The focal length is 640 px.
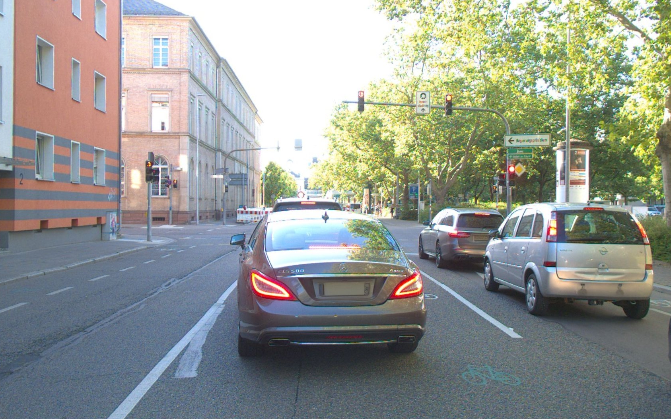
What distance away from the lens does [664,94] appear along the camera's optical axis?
17492 millimetres

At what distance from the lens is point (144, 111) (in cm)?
4395

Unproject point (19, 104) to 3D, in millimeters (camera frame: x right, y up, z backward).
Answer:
(-8855, 2792, -17897)

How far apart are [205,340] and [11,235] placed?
1295cm

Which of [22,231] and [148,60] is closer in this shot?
[22,231]

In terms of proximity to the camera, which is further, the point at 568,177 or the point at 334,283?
the point at 568,177

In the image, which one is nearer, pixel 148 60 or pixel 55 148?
pixel 55 148

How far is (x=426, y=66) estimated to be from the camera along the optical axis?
5302 centimetres

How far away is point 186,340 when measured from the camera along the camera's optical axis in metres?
7.30

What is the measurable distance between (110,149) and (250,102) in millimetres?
53742

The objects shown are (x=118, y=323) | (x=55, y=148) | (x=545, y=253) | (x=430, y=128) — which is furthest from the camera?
(x=430, y=128)

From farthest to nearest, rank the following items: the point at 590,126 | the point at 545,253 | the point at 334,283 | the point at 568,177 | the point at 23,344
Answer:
the point at 590,126 → the point at 568,177 → the point at 545,253 → the point at 23,344 → the point at 334,283

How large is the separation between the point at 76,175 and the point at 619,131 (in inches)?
697

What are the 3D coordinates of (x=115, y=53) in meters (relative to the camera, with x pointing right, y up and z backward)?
(-9.08, 6.11, -26.36)

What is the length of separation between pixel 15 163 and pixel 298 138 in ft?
105

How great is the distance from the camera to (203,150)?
49.8 m

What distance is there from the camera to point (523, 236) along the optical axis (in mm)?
10238

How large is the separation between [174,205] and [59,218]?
76.8ft

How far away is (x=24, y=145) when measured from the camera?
59.8 feet

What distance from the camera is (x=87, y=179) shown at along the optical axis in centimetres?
2337

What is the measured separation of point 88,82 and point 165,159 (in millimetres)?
21094

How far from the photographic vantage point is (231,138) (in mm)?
63659

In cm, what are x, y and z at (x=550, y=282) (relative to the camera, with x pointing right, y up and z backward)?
(301, -97, -903)
